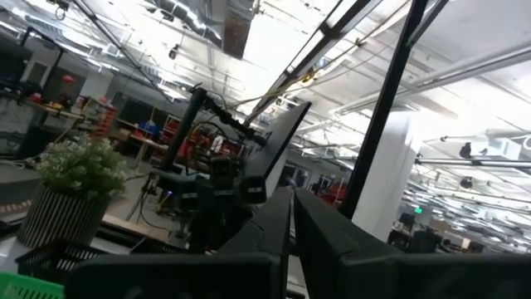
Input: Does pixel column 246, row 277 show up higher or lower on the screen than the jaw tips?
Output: lower
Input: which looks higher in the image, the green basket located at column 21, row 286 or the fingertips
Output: the fingertips
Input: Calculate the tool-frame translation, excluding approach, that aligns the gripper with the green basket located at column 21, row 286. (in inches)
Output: left 13.0 inches, down 8.9 inches
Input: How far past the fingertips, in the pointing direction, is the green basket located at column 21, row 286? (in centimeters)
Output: 16.8 centimeters
